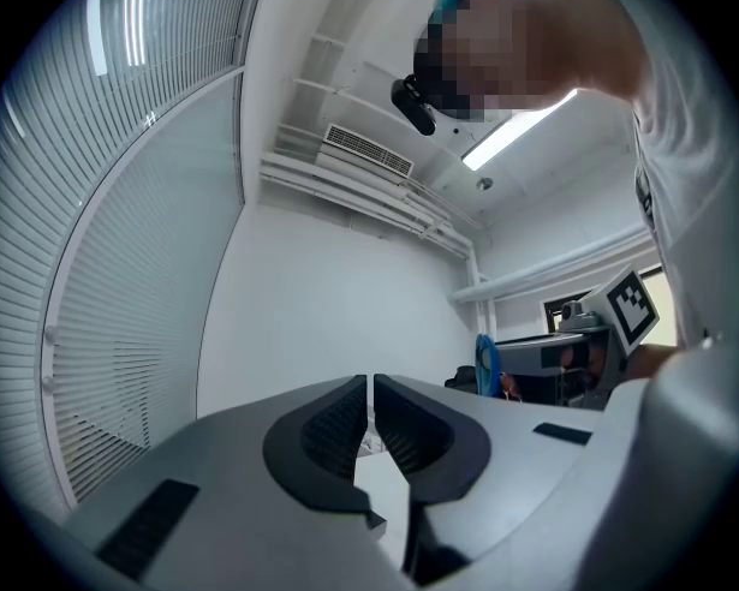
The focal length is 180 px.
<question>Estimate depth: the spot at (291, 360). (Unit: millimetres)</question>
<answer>Estimated at 1387 mm.</answer>
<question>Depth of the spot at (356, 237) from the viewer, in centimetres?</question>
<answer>About 206.5 cm.</answer>
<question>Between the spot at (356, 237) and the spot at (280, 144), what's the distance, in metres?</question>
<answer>About 1.332 m.</answer>
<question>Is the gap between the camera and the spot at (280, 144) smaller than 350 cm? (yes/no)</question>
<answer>yes</answer>
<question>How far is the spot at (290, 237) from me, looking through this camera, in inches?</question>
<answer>It's 66.2 in away.</answer>
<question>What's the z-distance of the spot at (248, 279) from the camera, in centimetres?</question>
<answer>That's 138.0 cm.</answer>
